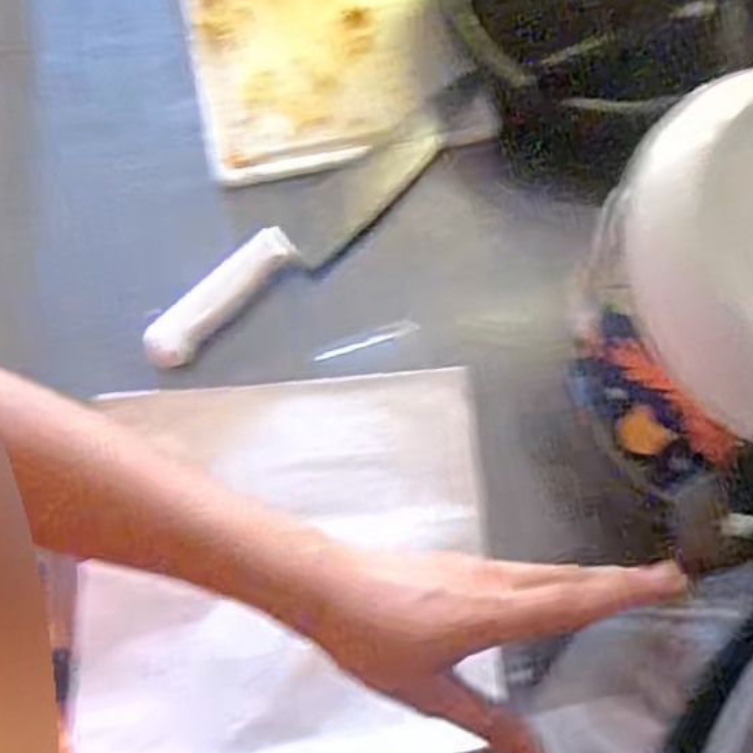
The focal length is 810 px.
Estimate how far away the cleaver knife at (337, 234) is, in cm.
65.8
